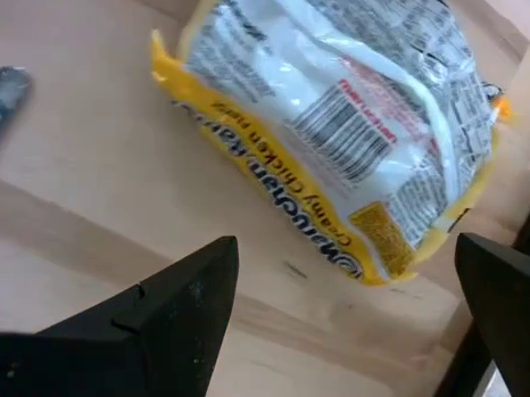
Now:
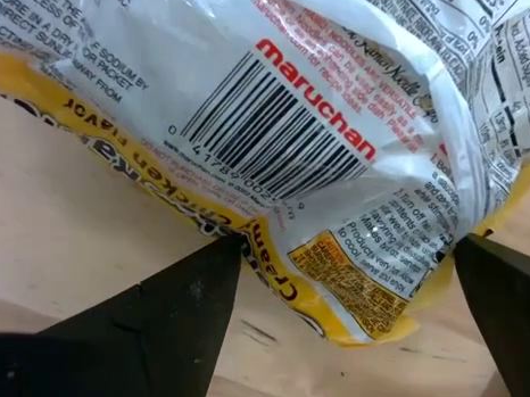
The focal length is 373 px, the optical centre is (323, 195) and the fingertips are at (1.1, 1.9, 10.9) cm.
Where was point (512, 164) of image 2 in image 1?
[470, 165]
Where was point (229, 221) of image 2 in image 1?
[302, 188]
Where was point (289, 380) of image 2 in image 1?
[314, 309]
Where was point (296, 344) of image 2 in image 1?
[321, 281]
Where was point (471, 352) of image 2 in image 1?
[438, 294]
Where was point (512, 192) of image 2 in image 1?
[473, 183]
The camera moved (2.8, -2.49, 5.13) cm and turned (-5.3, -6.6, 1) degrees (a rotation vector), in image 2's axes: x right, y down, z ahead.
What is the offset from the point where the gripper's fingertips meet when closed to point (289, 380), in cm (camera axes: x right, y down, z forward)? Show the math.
Match in image 1: (314, 309)
Lens distortion: small
With the camera's turn undone = (314, 309) rotated by (5.3, 6.6, -1) degrees = (358, 272)
Parallax in y = 272 - 380 = -108 px
Pixels from centre = 272 - 195 = 77 px
Depth = (focal length * move down - pixels from centre * move ahead) / parallax = (373 * (-2.49) - 77 * 5.13) / (-108) = (-928.77 - 395.01) / (-108) = -1323.78 / (-108) = 12.3 cm
Right of the camera = (x - centre x) * depth / focal length = (289 - 323) * 12.3 / 373 = -1.1 cm
Down from the camera = (y - centre y) * depth / focal length = (380 - 195) * 12.3 / 373 = 6.1 cm
Offset = (right, down, depth) - fingertips = (-1.1, 6.1, 12.3) - (1.1, 1.9, 10.9) = (-2.2, 4.2, 1.4) cm
Between the fingers? no
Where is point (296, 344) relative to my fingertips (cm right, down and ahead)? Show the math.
Match in image 1: (321, 281)
Lens distortion: small
With the camera's turn undone = (321, 281) rotated by (5.3, 6.6, -1) degrees = (365, 245)
Parallax in y = 245 - 344 = -99 px
Pixels from centre = 245 - 195 = 50 px
Depth = (focal length * move down - pixels from centre * move ahead) / parallax = (373 * (-2.49) - 50 * 5.13) / (-99) = (-928.77 - 256.5) / (-99) = -1185.27 / (-99) = 12.0 cm
Right of the camera = (x - centre x) * depth / focal length = (296 - 323) * 12.0 / 373 = -0.9 cm
Down from the camera = (y - centre y) * depth / focal length = (344 - 195) * 12.0 / 373 = 4.8 cm
Offset = (right, down, depth) - fingertips = (-0.9, 4.8, 12.0) - (1.1, 1.9, 10.9) = (-2.0, 2.9, 1.1) cm
Between the fingers? no
